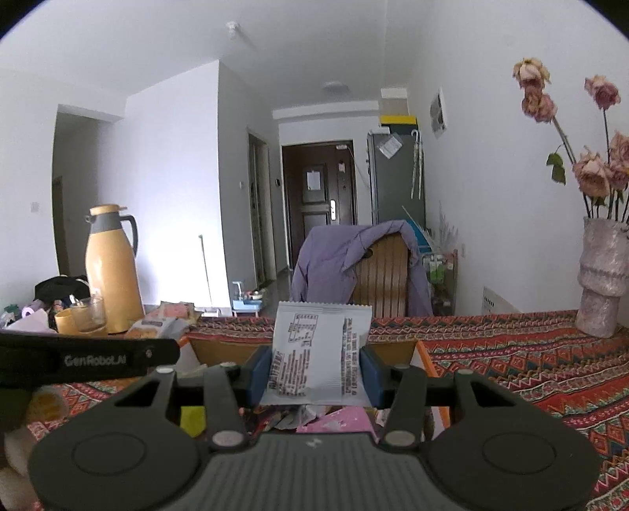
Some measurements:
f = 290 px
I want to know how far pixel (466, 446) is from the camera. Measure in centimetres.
4.8 cm
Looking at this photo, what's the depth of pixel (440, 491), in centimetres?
3.8 cm
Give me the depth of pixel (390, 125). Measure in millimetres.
2763 mm
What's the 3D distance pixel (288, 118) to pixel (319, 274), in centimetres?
395.3 cm
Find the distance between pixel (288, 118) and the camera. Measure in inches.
162.0 in
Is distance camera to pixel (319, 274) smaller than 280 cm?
Yes
